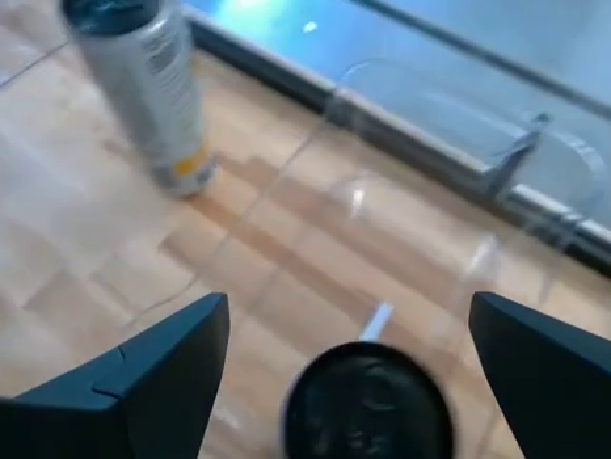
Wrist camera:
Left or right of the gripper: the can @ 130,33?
left

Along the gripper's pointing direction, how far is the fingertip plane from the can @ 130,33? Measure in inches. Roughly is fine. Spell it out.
six inches

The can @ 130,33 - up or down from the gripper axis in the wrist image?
up

